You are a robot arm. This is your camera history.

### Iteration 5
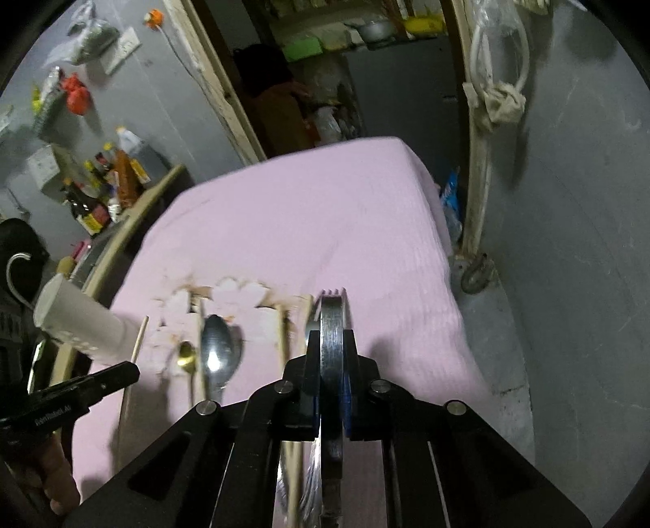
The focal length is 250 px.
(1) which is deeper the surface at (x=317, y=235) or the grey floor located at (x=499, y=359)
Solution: the grey floor located at (x=499, y=359)
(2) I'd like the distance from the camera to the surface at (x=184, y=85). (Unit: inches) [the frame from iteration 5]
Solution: 18.2 inches
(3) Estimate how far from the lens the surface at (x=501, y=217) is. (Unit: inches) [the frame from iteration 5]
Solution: 29.6 inches

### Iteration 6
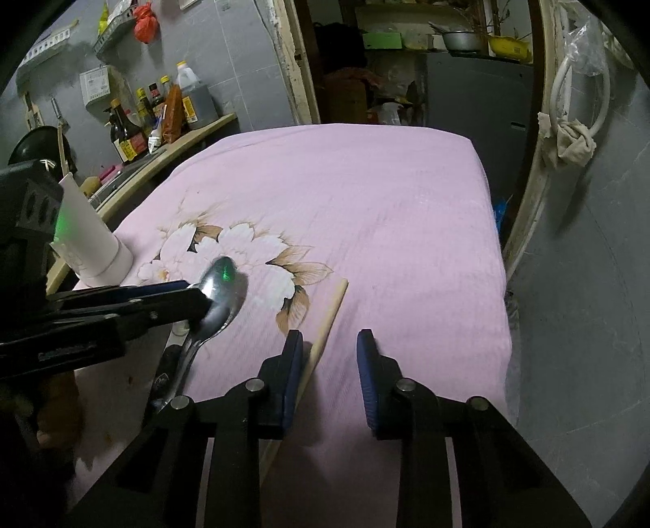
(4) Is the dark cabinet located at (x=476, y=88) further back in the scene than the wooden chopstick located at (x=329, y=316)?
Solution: yes
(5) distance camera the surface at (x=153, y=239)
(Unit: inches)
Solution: 9.0 inches
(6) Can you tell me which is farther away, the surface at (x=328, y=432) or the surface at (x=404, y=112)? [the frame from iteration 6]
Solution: the surface at (x=404, y=112)
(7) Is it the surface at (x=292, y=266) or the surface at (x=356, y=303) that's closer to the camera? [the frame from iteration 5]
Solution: the surface at (x=356, y=303)
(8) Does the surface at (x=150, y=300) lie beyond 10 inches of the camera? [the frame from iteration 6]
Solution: no
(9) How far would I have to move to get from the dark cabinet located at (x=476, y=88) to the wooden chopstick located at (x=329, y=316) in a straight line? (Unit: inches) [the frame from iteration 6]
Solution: 39.6 inches
